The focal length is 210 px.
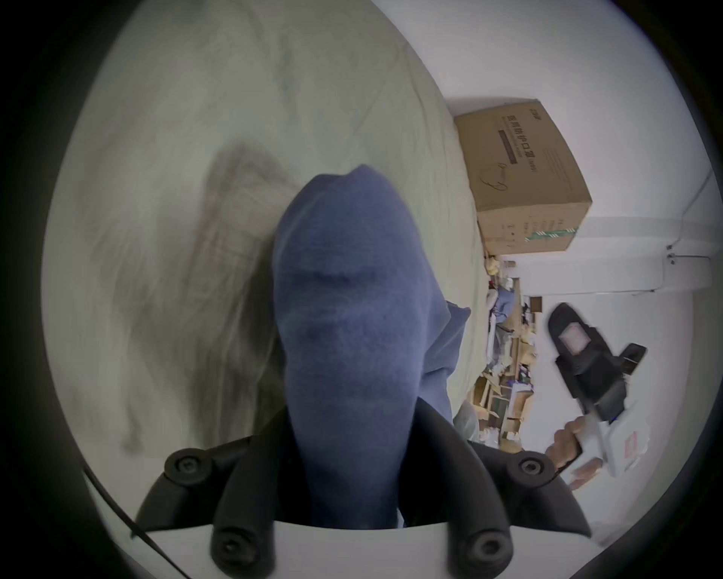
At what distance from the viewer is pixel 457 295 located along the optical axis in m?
0.332

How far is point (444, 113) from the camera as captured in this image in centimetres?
51.7

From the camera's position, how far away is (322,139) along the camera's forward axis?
0.322 ft

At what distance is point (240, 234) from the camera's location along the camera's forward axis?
70mm

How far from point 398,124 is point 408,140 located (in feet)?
0.074

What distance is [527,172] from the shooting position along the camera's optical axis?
580mm

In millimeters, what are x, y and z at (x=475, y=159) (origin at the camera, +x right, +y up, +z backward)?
(484, 557, -718)

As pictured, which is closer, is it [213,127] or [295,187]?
[213,127]

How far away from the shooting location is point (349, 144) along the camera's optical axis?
115 millimetres

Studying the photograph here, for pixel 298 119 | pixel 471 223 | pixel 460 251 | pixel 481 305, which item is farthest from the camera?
pixel 481 305

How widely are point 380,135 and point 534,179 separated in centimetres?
81.4

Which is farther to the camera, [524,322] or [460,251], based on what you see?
[524,322]

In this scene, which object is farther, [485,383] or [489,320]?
[485,383]

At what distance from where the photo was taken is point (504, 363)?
1.230 meters

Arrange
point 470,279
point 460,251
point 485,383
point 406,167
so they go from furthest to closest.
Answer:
point 485,383 > point 470,279 > point 460,251 > point 406,167

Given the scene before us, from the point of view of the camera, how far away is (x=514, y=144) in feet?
1.998

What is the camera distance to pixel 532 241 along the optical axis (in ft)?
2.671

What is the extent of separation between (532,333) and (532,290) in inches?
22.53

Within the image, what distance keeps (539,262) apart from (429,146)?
2962 millimetres

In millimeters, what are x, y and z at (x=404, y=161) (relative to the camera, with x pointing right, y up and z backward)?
(42, 126, -183)

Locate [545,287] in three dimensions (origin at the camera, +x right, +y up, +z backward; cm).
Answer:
(241.3, 4.0, -213.1)

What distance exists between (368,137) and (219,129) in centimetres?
11.3

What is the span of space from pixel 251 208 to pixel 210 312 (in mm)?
42
